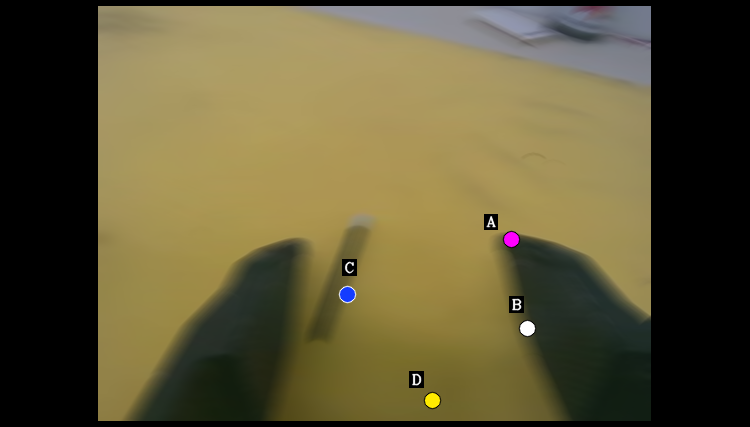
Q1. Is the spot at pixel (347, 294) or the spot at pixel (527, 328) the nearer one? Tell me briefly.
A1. The spot at pixel (527, 328) is closer.

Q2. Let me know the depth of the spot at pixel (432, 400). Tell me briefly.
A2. 3.5in.

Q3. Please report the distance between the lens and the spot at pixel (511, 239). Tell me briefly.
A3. 3.9in from the camera.

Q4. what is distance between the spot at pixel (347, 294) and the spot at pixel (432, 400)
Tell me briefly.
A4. Roughly 1.6in.

